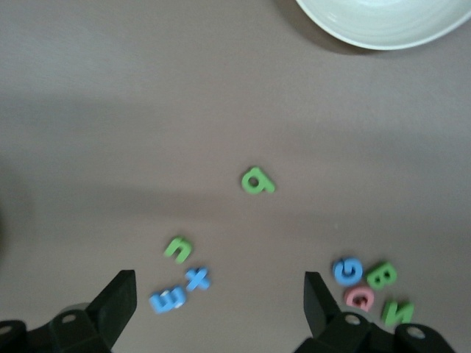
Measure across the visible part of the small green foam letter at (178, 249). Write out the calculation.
True size ≈ 2.3 cm
Edge pixels: (170, 244), (188, 255)
Size in pixels = √((188 − 170)² + (255 − 244)²) = 21 px
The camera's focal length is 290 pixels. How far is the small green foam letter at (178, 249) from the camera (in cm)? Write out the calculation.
Depth = focal length × true size / size in pixels = 290 × 2.3 / 21 = 31.8 cm
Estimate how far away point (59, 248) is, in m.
0.311
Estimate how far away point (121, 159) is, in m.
0.286
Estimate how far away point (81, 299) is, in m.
0.329
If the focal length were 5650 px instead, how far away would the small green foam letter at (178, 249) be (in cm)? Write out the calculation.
Depth = focal length × true size / size in pixels = 5650 × 2.3 / 21 = 618.8 cm
